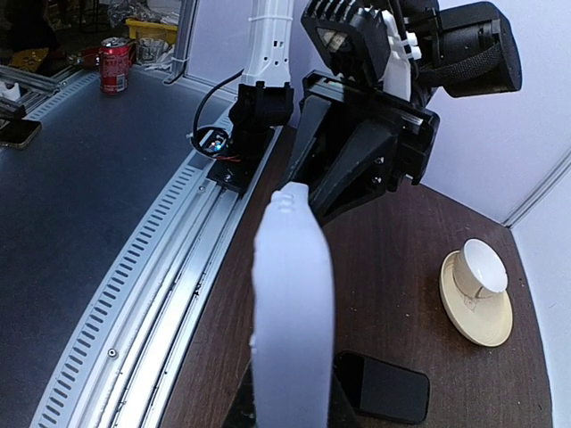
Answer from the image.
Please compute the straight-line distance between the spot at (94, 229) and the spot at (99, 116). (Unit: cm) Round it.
27 centimeters
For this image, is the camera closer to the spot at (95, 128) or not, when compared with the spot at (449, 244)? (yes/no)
yes
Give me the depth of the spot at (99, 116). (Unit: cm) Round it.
49 centimeters
